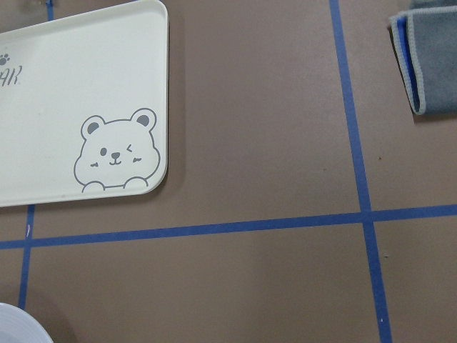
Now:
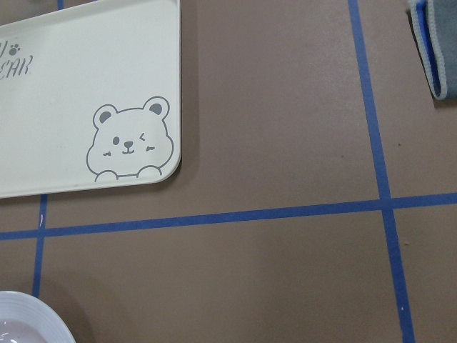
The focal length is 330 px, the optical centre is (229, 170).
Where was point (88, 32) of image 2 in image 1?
[77, 43]
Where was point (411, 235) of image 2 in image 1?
[391, 247]
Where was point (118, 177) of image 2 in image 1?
[105, 188]
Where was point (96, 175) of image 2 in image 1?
[83, 186]
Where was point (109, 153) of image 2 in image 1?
[96, 164]
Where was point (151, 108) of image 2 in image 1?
[138, 120]
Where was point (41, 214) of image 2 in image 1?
[28, 224]
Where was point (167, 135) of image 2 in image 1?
[154, 146]
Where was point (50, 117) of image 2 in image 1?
[38, 127]
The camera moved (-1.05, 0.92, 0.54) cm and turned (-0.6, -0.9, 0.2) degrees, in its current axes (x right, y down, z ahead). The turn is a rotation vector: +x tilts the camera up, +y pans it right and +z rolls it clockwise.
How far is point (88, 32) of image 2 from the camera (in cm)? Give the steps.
In image 1: (77, 43)
Lens distortion: small
Without the rotation = (77, 43) rotated by (0.6, 0.9, -0.2) degrees = (82, 40)
Shift in y = 40 - 32 = 8 px, too small to triangulate
Depth: about 45.8 cm
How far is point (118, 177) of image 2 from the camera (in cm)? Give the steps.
In image 1: (105, 188)
Lens distortion: small
Without the rotation = (105, 188) rotated by (0.6, 0.9, -0.2) degrees = (111, 185)
Shift in y = 185 - 177 = 8 px, too small to triangulate
Depth: about 39.0 cm
